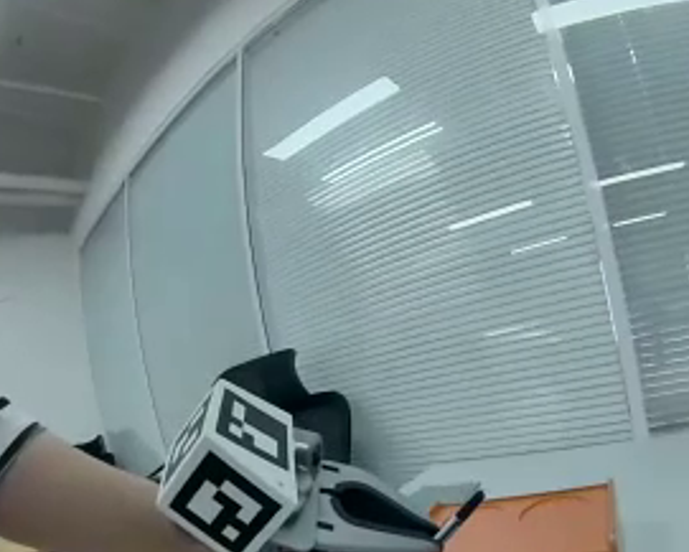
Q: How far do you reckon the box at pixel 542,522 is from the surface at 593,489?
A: Around 8.3 cm.
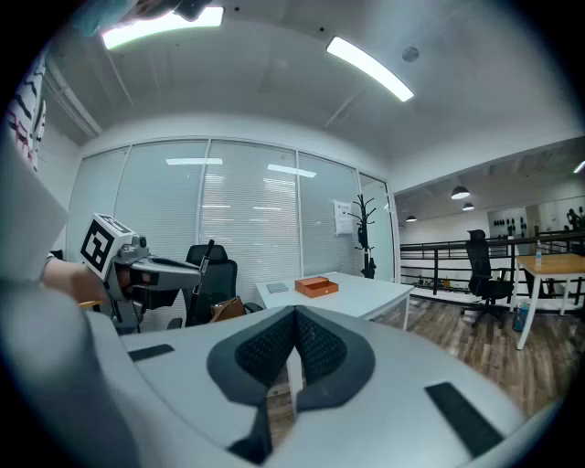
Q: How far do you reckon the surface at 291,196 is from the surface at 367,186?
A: Around 162.1 cm.
